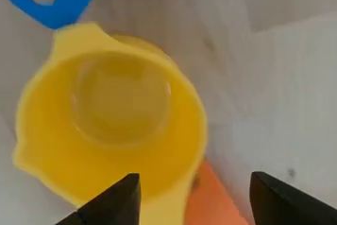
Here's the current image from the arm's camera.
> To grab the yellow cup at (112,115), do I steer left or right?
left
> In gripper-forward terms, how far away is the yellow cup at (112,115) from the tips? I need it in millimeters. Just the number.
64
